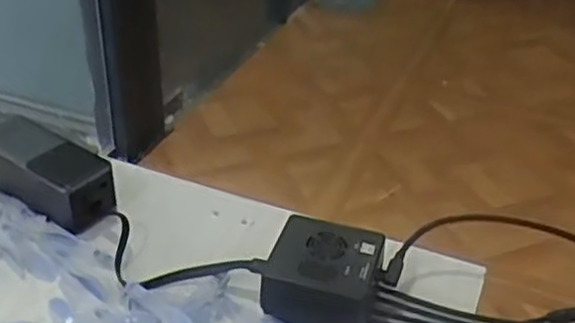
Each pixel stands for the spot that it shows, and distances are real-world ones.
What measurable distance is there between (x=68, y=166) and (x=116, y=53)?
103.7 cm

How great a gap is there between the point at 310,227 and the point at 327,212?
57.78 inches

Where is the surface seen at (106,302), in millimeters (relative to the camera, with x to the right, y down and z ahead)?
(-133, 104, 532)

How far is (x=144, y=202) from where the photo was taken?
25.45 inches

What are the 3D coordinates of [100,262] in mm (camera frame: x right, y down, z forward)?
(-146, 79, 567)

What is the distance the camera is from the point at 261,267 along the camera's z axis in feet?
1.803

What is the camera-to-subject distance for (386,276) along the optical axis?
0.549 meters

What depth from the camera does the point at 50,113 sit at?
6.153 feet

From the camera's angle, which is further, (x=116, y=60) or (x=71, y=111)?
(x=71, y=111)

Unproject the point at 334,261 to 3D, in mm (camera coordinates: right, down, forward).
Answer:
(34, 72, 520)

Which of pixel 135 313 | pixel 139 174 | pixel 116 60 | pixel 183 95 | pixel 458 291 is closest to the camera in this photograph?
pixel 135 313

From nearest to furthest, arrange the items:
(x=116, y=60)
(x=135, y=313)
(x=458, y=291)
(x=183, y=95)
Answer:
(x=135, y=313), (x=458, y=291), (x=116, y=60), (x=183, y=95)

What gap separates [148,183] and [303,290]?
8.46 inches

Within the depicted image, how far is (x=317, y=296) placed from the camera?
507mm

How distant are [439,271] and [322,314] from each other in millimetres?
123

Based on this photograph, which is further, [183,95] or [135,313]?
[183,95]

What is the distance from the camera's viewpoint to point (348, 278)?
50.4 centimetres

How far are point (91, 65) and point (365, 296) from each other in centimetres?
127.7

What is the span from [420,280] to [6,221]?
343mm

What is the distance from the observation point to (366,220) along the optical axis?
1.898 m

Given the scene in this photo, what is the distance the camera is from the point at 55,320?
0.523 m

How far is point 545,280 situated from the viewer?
1.612 meters

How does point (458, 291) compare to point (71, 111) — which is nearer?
point (458, 291)
